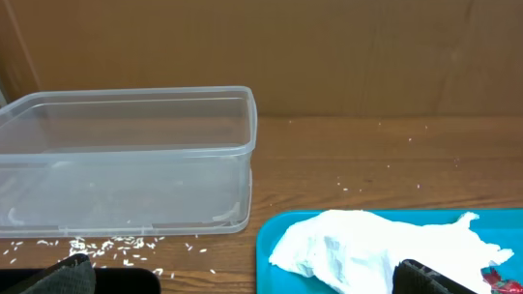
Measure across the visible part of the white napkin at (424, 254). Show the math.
True size ~ 20.8 cm
Edges: (272, 254), (512, 254)
Size in the image = 512 - 272 = 240 px
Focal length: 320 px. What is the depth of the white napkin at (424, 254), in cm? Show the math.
Distance from the camera = focal length * true size / size in the image = 320 * 20.8 / 240 = 27.7 cm
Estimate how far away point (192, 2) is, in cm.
52.0
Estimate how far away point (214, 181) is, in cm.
31.2
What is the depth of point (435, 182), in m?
0.411
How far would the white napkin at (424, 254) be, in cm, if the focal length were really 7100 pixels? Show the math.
Distance from the camera = focal length * true size / size in the image = 7100 * 20.8 / 240 = 615.3 cm
